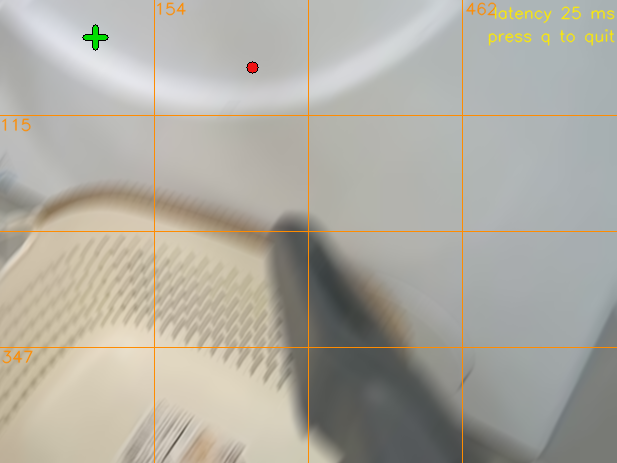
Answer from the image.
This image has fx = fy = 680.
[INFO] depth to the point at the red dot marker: 40.5cm
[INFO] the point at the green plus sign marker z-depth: 45.9cm
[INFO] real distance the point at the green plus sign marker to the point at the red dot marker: 13.6cm
